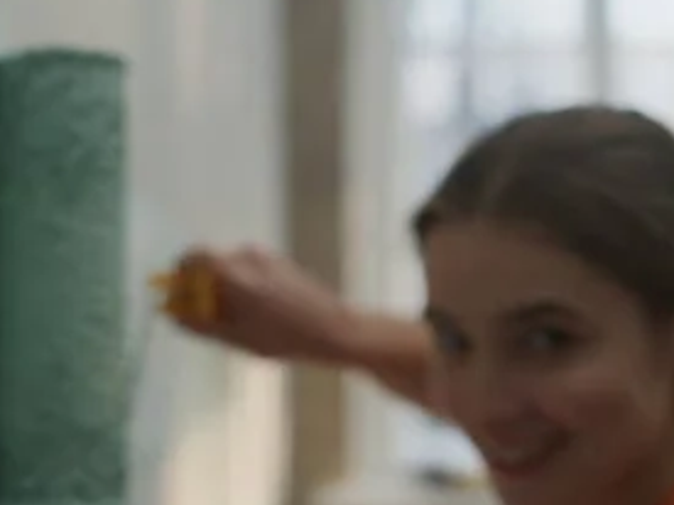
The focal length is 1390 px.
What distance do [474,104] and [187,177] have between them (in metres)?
1.56

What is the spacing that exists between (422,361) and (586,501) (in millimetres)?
349

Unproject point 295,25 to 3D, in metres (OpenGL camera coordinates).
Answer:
(-0.08, 0.42, -2.55)

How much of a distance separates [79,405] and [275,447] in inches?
67.2

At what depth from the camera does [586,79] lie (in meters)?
2.77

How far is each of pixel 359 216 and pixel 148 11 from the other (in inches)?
60.9

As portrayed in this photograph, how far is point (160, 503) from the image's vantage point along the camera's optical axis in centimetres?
109

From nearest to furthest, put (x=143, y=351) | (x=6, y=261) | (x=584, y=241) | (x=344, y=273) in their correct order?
(x=6, y=261)
(x=584, y=241)
(x=143, y=351)
(x=344, y=273)

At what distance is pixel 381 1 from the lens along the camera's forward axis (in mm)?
2744

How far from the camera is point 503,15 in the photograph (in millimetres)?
2779

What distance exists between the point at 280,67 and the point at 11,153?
1.89 m

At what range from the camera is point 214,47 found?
1.53 meters

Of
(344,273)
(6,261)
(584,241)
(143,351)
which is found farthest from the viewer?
(344,273)

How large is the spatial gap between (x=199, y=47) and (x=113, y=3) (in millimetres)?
464

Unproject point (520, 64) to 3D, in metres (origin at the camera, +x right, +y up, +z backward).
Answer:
(0.36, 0.37, -2.78)

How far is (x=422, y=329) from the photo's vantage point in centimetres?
117

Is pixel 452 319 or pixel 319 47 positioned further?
pixel 319 47

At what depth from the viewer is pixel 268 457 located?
2.18 metres

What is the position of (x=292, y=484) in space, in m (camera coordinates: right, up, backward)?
(-0.08, -0.42, -2.53)

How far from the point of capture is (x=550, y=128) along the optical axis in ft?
2.69

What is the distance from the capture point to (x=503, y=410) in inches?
31.2

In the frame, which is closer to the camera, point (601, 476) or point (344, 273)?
point (601, 476)
